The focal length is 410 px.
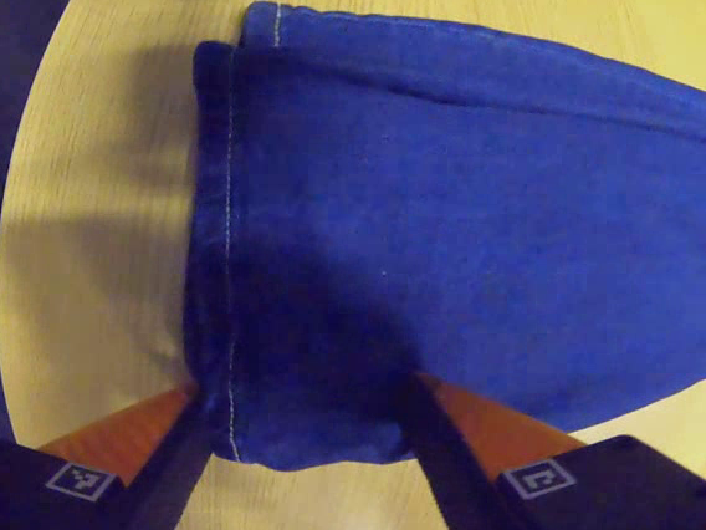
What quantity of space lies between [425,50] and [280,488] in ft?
0.82

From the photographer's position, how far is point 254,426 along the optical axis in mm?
154

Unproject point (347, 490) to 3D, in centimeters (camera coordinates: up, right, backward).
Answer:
(-13.5, 0.1, -17.8)

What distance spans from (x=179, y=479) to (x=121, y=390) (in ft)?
0.29

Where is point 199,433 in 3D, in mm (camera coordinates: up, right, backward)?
(-74, -55, -130)

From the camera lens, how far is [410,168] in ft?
0.52

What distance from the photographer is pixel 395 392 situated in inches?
6.33

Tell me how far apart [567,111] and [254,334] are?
190mm

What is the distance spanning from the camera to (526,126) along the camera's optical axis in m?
0.17

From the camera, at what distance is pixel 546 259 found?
16.8cm

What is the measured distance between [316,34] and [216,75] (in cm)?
5.0

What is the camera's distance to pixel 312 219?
15.6cm

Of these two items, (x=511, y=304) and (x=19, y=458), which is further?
(x=511, y=304)

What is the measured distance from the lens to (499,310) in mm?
166

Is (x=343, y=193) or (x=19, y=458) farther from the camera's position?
(x=343, y=193)

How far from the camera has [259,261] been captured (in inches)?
6.14

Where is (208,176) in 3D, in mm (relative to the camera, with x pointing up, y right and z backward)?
(41, -60, -153)

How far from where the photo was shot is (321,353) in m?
0.16

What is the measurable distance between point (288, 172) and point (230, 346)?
0.278 feet

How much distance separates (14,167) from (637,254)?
1.099 ft
